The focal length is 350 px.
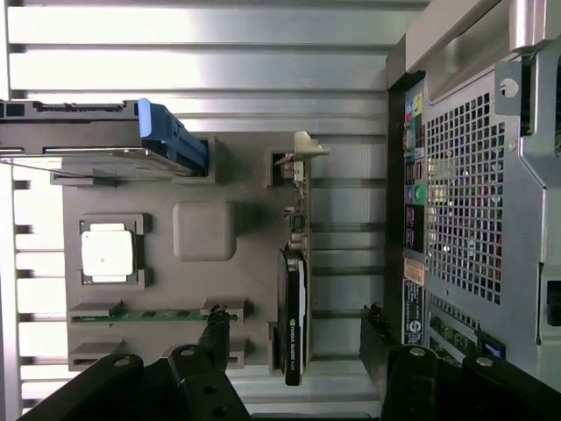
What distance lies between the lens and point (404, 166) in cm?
29.1

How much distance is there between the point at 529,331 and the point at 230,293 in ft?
0.72

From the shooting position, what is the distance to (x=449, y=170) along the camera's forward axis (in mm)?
223

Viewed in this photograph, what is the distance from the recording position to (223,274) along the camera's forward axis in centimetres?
30.5

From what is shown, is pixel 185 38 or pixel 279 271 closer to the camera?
pixel 279 271

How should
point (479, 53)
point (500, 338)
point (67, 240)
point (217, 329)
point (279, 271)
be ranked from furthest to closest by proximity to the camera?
point (67, 240) > point (279, 271) > point (479, 53) > point (500, 338) > point (217, 329)

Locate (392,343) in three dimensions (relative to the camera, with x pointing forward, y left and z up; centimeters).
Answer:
(11.3, -3.7, -4.3)

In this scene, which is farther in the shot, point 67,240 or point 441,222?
point 67,240

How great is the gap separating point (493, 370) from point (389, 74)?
25.9 cm

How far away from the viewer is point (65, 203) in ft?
0.98

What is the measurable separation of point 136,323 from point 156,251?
6.1 cm

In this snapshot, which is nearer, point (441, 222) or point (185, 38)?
point (441, 222)

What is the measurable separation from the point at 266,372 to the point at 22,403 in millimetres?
228

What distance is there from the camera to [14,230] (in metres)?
0.31

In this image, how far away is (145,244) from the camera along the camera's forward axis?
30.1 centimetres

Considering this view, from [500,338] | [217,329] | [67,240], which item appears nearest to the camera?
[217,329]

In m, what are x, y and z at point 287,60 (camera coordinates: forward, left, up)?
(0.307, -0.007, 0.137)

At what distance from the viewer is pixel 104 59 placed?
0.30 m

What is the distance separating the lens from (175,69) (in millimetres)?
306

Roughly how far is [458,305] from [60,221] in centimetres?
32.8

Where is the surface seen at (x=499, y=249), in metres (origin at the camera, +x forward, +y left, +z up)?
(0.175, -0.112, -0.018)

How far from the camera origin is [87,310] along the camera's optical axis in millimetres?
281

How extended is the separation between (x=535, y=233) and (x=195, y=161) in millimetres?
195
